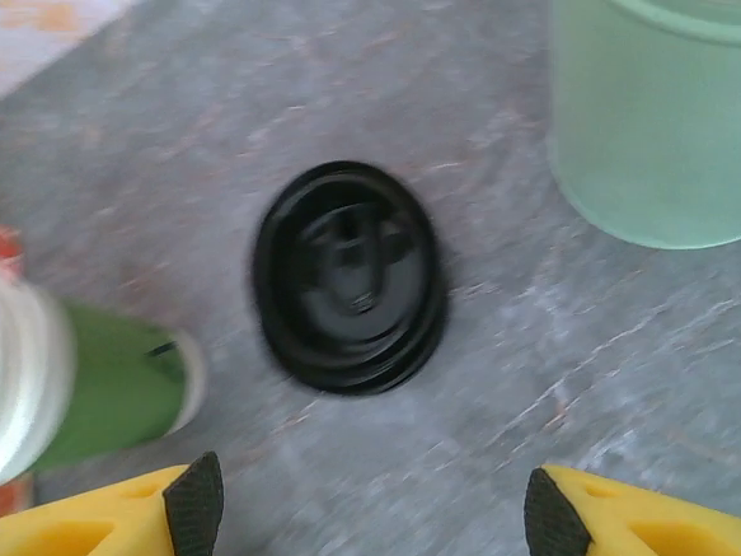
The forward offset of the black lid at column 346, row 266 from the gripper's fingertips along the gripper's axis is 14 cm.
The lateral offset of the black lid at column 346, row 266 from the gripper fingertips is 1 cm to the left.
